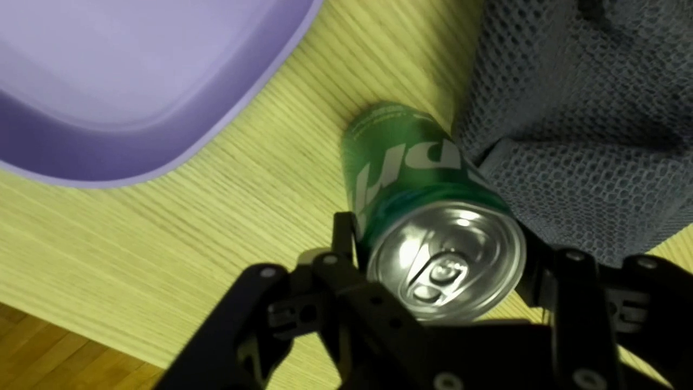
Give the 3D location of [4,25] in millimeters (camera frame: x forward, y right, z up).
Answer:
(169, -146, 72)

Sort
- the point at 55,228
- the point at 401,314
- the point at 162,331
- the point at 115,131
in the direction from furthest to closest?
1. the point at 162,331
2. the point at 55,228
3. the point at 115,131
4. the point at 401,314

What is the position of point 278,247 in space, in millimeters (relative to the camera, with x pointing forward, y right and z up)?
(250, -45, -33)

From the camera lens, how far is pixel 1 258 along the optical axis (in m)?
0.225

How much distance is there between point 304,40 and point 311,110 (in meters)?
0.034

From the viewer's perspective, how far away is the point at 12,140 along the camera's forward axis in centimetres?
17.1

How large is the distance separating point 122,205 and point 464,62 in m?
0.200

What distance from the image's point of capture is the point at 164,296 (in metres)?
0.255

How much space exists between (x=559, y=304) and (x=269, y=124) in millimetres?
160

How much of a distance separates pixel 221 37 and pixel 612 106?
206mm

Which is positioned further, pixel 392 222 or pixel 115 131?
pixel 115 131

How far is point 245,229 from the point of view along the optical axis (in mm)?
240

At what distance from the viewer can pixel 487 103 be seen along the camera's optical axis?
7.69 inches

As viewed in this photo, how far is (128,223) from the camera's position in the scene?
0.226m

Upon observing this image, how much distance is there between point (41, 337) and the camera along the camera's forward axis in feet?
4.044

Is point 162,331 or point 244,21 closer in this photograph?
point 244,21

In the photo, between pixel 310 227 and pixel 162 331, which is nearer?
pixel 310 227

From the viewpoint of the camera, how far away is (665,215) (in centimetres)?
22.1

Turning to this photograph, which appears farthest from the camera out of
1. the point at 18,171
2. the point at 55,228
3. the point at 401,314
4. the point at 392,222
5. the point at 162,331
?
the point at 162,331

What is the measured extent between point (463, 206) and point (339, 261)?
4.4 centimetres

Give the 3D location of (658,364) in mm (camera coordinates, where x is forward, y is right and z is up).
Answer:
(111, 86, -47)

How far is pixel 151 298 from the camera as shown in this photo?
0.834 ft

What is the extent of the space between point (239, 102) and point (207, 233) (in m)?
0.099
